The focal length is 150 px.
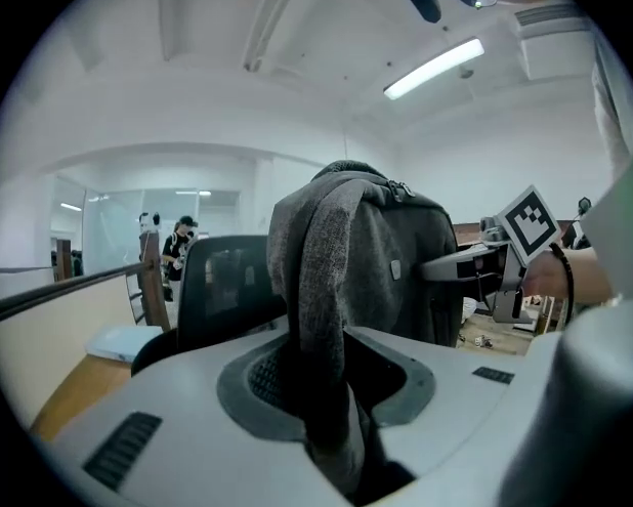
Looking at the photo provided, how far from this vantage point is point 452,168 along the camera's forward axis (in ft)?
5.89

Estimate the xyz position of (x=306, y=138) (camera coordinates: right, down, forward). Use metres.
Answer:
(-0.130, -1.423, 1.665)

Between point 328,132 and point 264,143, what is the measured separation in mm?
933

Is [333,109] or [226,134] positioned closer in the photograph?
[226,134]

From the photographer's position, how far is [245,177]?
2967 millimetres

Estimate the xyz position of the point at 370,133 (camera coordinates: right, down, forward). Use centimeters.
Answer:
(90.8, -206.6, 218.4)

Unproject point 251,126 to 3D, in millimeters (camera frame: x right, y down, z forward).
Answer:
(-718, -1378, 1343)

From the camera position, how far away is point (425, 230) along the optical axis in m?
0.16

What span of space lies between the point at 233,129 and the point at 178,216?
90.54 inches

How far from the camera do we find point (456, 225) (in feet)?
6.45

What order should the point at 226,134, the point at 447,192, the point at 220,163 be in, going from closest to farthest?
the point at 226,134, the point at 447,192, the point at 220,163

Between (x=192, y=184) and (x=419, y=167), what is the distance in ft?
14.24

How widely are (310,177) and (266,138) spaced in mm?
672

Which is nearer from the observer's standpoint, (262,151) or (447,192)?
(262,151)

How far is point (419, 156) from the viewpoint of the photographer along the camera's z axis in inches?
87.48

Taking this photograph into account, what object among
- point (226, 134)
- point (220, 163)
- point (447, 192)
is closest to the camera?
point (226, 134)

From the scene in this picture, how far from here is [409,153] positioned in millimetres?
2378

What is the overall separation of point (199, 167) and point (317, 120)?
8.115 ft

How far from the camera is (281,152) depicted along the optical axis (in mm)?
1532

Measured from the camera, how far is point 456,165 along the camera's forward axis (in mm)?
1727

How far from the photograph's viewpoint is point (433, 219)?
15.6 centimetres

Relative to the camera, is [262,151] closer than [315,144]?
Yes

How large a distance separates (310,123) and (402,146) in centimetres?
198.0
